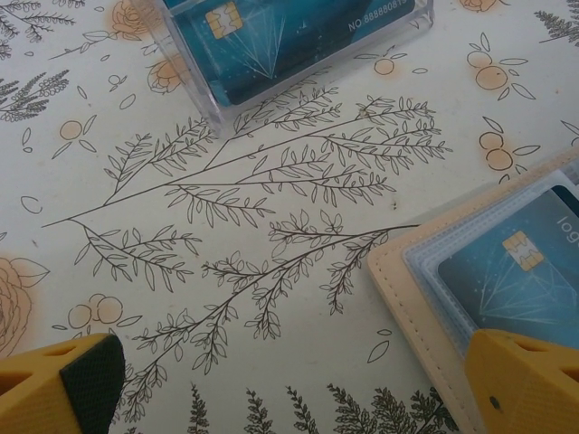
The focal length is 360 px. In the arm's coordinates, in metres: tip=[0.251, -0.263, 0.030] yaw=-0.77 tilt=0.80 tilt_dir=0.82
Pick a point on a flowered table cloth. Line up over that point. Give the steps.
Flowered table cloth: at (190, 243)
Going straight down, the gripper lands at: (295, 349)
Offset right in the picture ≈ -0.038 m
Offset up in the picture ≈ 0.037 m
Picture right, in the arm's axes = (cos(yaw), sin(yaw)) = (cos(-0.77), sin(-0.77)) = (0.718, -0.696)
Picture up, in the arm's axes = (-sin(yaw), cos(yaw)) = (0.696, 0.718)
Move = offset right × picture right + offset up × picture up = -0.038 × (0.718, -0.696) + 0.037 × (0.696, 0.718) = (-0.002, 0.053) m
New position = tip + move = (0.251, -0.263) + (-0.002, 0.053) = (0.249, -0.210) m
Length of the move = √((-0.002)² + 0.053²) = 0.053 m
Lined up to begin with (within 0.02 m)? 0.053 ≥ 0.02, so no
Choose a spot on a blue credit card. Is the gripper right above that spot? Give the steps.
Blue credit card: at (513, 279)
Going straight down, the gripper lands at: (295, 349)
Offset right in the picture ≈ 0.069 m
Offset up in the picture ≈ 0.019 m
Picture right, in the arm's axes = (cos(yaw), sin(yaw)) = (cos(-0.77), sin(-0.77)) = (0.718, -0.696)
Picture up, in the arm's axes = (-sin(yaw), cos(yaw)) = (0.696, 0.718)
Move = offset right × picture right + offset up × picture up = 0.069 × (0.718, -0.696) + 0.019 × (0.696, 0.718) = (0.063, -0.034) m
New position = tip + move = (0.251, -0.263) + (0.063, -0.034) = (0.314, -0.297) m
Length of the move = √(0.063² + (-0.034)²) = 0.072 m
Lined up (within 0.02 m)? 0.072 ≥ 0.02, so no
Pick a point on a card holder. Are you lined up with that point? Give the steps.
Card holder: at (431, 338)
Going straight down, the gripper lands at: (295, 349)
Offset right in the picture ≈ 0.043 m
Offset up in the picture ≈ 0.003 m
Picture right, in the arm's axes = (cos(yaw), sin(yaw)) = (cos(-0.77), sin(-0.77)) = (0.718, -0.696)
Picture up, in the arm's axes = (-sin(yaw), cos(yaw)) = (0.696, 0.718)
Move = offset right × picture right + offset up × picture up = 0.043 × (0.718, -0.696) + 0.003 × (0.696, 0.718) = (0.033, -0.028) m
New position = tip + move = (0.251, -0.263) + (0.033, -0.028) = (0.284, -0.291) m
Length of the move = √(0.033² + (-0.028)²) = 0.043 m
Lined up (within 0.02 m)? 0.043 ≥ 0.02, so no
